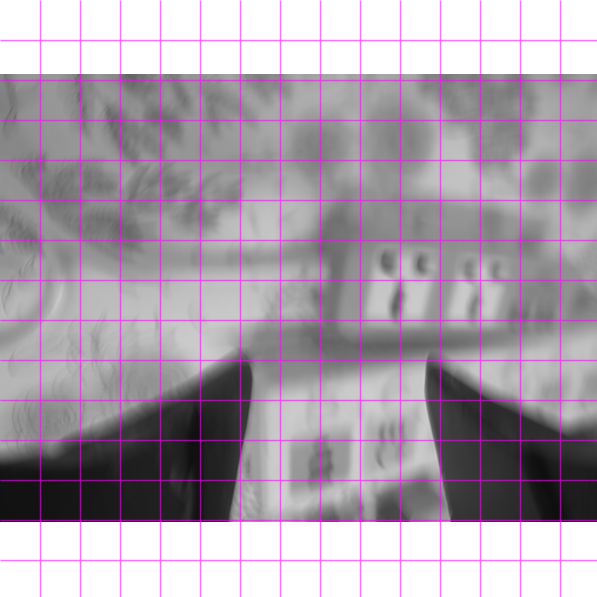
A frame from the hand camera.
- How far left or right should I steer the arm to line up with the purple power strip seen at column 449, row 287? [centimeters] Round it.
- Right by 6 cm
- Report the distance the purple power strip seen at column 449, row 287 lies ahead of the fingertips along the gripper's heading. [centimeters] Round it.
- 6 cm
